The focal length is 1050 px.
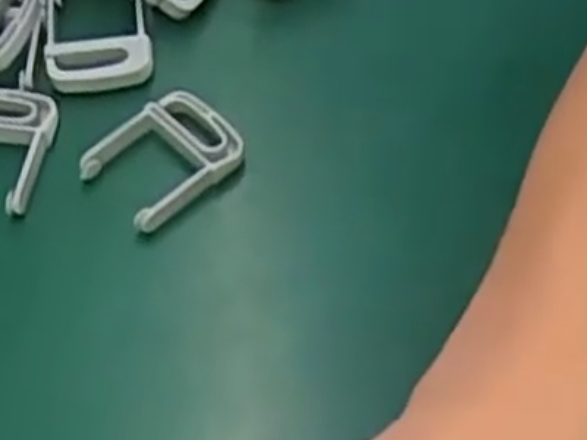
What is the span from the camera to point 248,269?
357 millimetres

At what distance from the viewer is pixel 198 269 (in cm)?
35.4

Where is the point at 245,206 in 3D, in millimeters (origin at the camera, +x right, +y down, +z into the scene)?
(-17, -5, 370)

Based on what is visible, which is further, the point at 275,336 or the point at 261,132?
the point at 261,132

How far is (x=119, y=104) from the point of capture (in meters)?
0.39

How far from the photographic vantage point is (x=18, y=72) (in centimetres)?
39.1

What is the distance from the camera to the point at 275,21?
0.42 meters

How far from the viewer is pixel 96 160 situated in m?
0.37

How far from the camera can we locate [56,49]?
1.285ft

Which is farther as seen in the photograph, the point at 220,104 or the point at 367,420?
the point at 220,104

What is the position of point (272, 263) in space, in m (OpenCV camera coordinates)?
(-0.007, 0.015, 0.362)

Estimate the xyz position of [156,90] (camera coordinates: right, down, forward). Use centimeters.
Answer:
(-5.2, -4.9, 39.4)

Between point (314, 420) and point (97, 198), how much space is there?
0.11m

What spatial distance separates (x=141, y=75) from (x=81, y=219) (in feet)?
0.20

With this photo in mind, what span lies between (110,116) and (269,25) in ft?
0.25

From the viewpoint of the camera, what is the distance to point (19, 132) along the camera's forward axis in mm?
378

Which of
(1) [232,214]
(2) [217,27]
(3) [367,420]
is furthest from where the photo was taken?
(2) [217,27]

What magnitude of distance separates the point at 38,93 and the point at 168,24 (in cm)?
5.7

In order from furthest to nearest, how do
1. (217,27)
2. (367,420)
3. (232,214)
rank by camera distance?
(217,27) > (232,214) > (367,420)

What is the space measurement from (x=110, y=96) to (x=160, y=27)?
1.47 inches

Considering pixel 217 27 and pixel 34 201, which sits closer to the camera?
pixel 34 201

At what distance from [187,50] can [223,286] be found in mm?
104

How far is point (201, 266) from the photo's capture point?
35.5 cm
